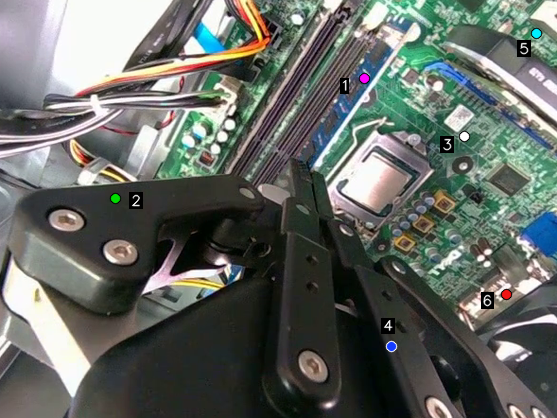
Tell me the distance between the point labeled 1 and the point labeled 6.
7.8 in
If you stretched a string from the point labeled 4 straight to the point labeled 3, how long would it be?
7.0 in
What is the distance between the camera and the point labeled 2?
3.4 in
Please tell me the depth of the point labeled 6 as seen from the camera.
10.5 in
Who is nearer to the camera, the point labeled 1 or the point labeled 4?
The point labeled 4
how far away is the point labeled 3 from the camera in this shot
8.6 in
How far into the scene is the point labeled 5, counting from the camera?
7.4 in
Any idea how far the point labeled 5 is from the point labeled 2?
8.4 in
